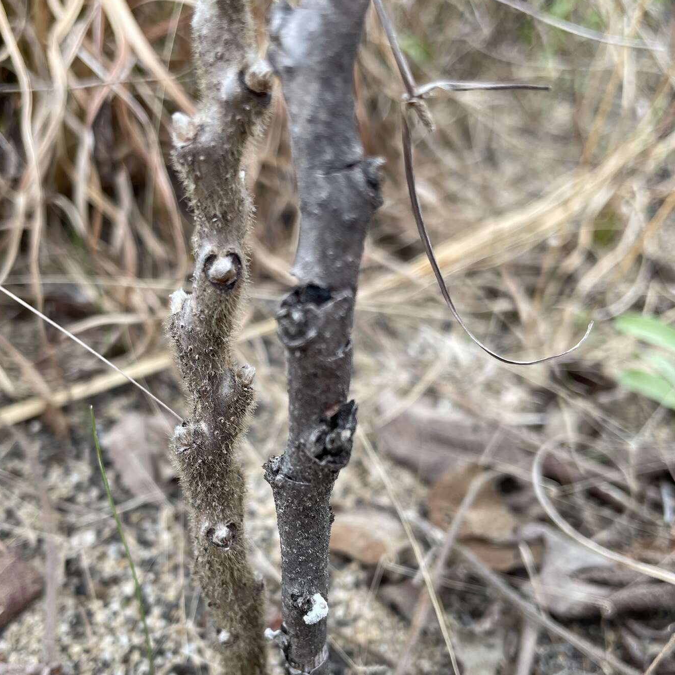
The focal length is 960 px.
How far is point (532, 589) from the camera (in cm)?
22.8
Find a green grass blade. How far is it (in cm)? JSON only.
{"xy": [132, 572], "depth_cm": 17.9}
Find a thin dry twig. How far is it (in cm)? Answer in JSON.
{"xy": [409, 174], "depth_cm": 14.1}
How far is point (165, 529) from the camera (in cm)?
23.6
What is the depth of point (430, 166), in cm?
36.7
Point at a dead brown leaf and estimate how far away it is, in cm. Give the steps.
Location: (447, 442)
Edge pixels: (377, 431), (531, 456)
Size in the image = sqrt((531 - 377)**2 + (456 - 431)**2) = 156 px
Physical size ~ 4.3 cm
Distance = focal length * physical size / size in the image = 960 * 4.3 / 156 = 26.5 cm
